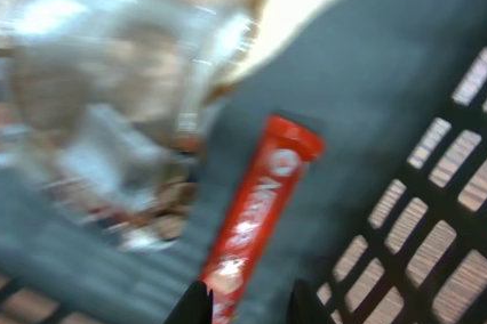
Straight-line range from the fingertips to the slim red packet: 4.8 inches.
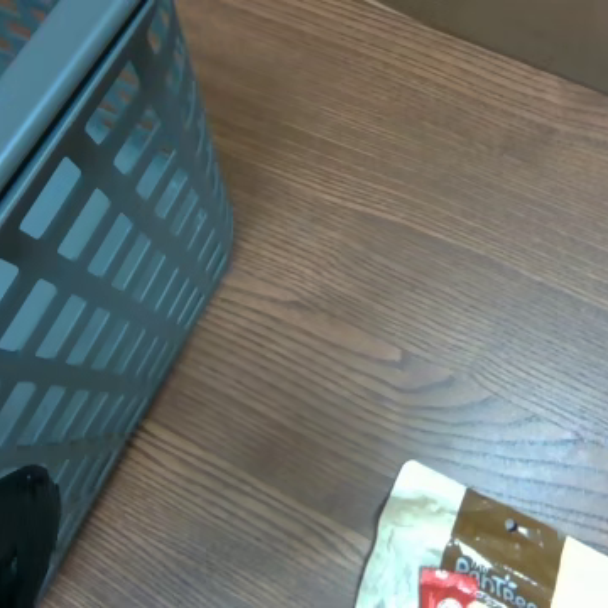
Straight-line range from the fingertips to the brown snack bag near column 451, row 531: 11.1 inches.
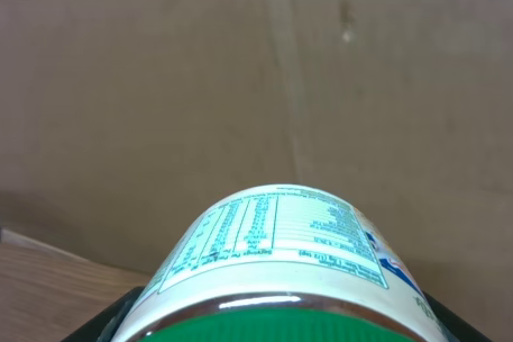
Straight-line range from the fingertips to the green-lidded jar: 1.5 inches.
